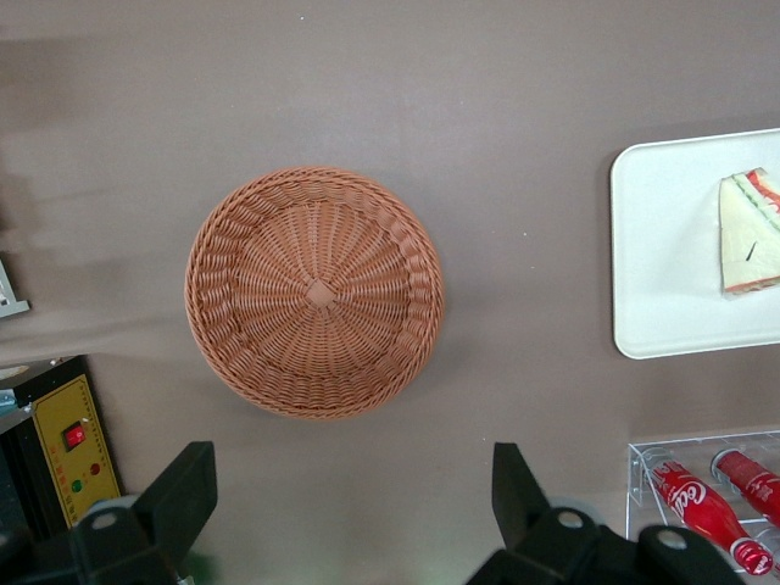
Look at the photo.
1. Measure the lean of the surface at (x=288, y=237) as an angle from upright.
about 89 degrees
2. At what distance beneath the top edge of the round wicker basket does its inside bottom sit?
about 4.5 cm
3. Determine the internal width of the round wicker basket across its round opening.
about 27.2 cm
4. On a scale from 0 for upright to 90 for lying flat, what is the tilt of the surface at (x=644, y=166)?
about 89 degrees
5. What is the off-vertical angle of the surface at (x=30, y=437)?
about 0 degrees
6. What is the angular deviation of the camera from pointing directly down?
about 11 degrees
